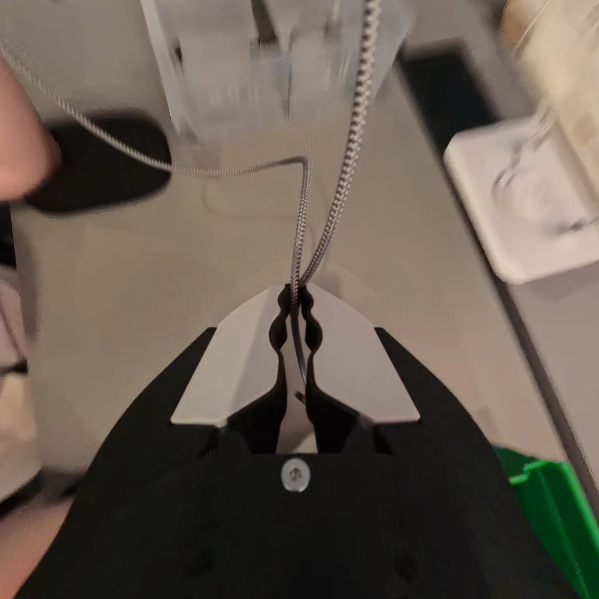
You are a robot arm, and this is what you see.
between the green bin at (557, 505) and point (473, 228) which is further from camera
Answer:
Point (473, 228).
the camera and point (467, 371) less than 40 centimeters apart?
Answer:
Yes.
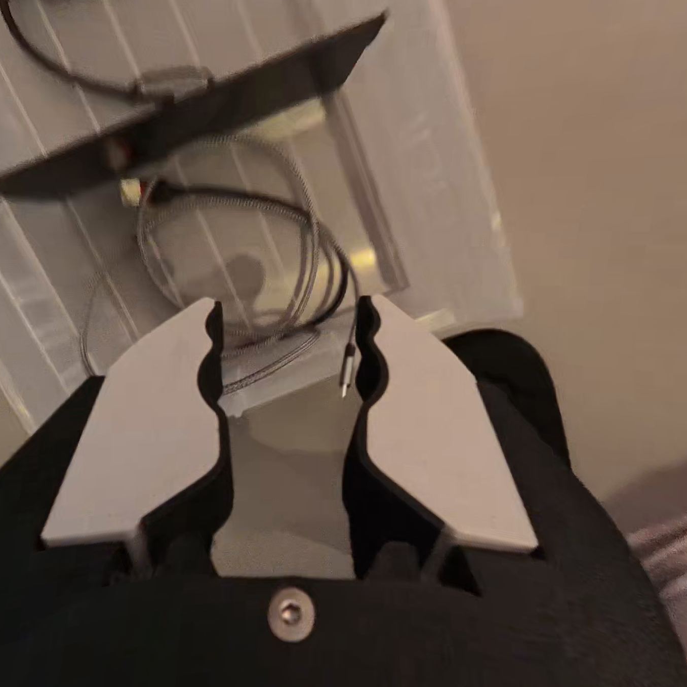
between the white ribbed tray at (415, 15) and the black divider at (178, 126) which is further from camera
Answer:
The black divider.
the camera and point (39, 378) less than 8 centimeters apart?
Answer:
No.
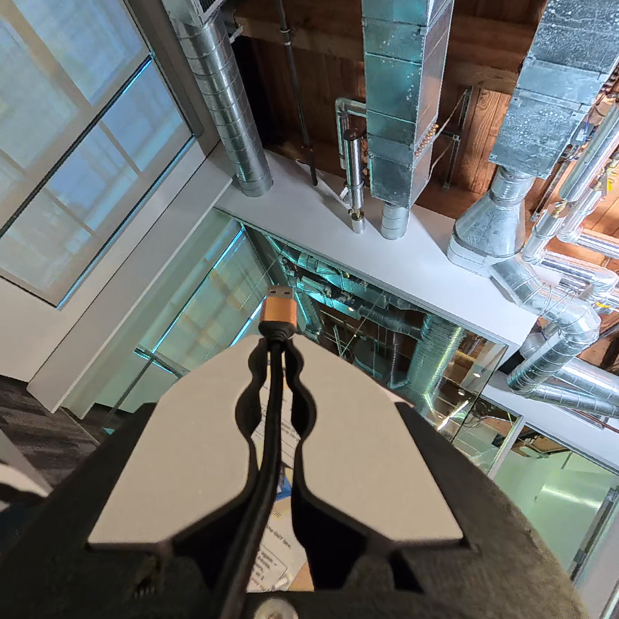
between point (271, 1) and point (482, 451) which is further from camera
Answer:
Point (482, 451).
the camera and point (113, 10) less than 200 centimeters apart?
Answer:
No.
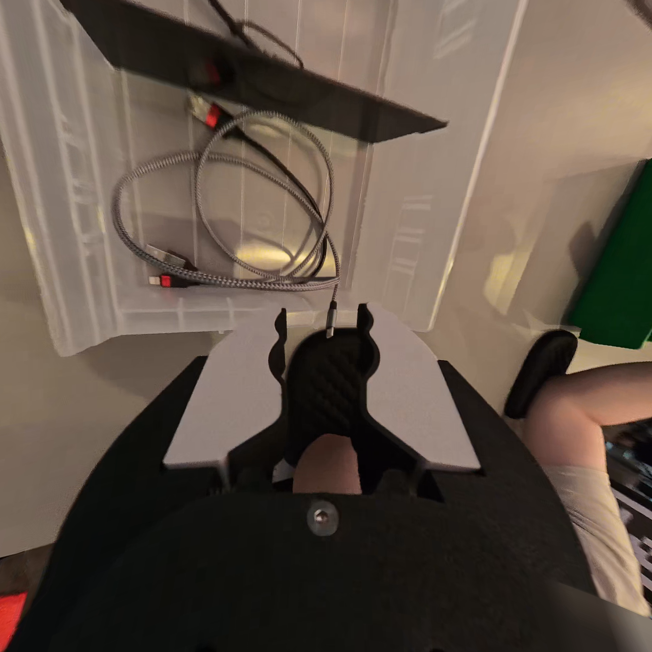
between point (512, 111) and the slanted black divider panel at (317, 102) which is further from camera
Answer:
Point (512, 111).
the camera and the pale grey bench at (88, 405) less than 40 centimeters apart?
Answer:
Yes.
